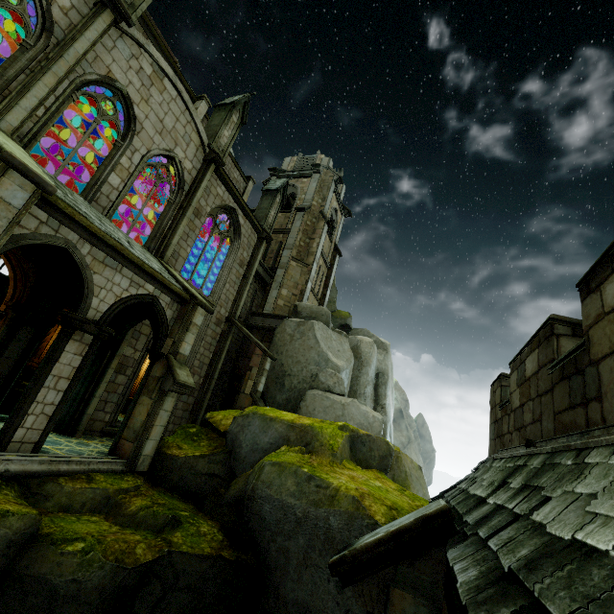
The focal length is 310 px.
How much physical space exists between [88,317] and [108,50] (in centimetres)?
951

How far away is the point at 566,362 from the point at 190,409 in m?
15.9

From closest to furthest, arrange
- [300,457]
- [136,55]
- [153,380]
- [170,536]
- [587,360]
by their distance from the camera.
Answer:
[587,360], [170,536], [300,457], [153,380], [136,55]

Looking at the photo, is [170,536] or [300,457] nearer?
[170,536]

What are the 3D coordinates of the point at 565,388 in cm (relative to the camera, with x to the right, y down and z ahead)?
(339, 106, 403)

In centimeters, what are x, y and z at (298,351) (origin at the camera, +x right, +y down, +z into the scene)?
(-47, 257, 1766)

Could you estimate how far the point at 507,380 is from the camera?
7.69 m

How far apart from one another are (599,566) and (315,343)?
16.2m

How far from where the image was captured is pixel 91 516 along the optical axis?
22.8ft

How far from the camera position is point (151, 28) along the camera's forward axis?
15266mm

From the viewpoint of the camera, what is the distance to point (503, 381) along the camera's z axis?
771 cm

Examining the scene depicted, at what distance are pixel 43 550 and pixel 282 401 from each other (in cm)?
1193

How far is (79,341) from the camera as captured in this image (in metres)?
7.99

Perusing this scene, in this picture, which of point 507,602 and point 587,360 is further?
point 587,360

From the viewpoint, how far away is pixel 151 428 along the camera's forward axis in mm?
9359

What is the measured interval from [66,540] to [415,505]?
23.5 feet

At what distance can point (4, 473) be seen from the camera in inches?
245

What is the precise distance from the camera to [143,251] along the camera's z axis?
1123 centimetres

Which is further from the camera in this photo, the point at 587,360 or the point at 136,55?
the point at 136,55

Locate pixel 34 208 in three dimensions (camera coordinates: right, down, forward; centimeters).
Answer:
(-609, -219, 685)

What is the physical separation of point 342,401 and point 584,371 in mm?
12554

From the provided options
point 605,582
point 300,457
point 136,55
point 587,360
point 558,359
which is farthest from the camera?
point 136,55

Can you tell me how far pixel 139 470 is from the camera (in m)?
9.05
